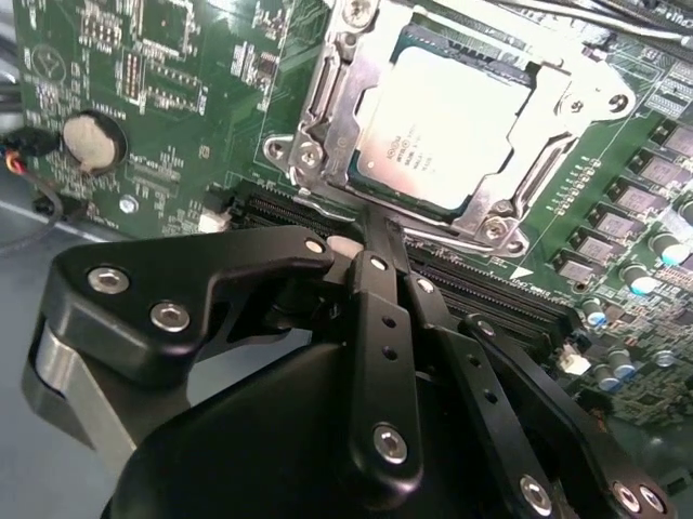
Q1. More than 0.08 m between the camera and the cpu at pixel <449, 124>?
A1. yes

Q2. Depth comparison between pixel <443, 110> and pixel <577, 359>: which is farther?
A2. pixel <577, 359>

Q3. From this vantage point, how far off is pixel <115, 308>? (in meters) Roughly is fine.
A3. 0.07 m

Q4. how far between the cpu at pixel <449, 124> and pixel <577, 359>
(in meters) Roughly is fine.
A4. 0.10 m

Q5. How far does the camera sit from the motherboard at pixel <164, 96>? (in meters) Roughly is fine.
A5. 0.15 m

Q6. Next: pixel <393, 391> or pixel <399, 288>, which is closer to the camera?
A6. pixel <393, 391>

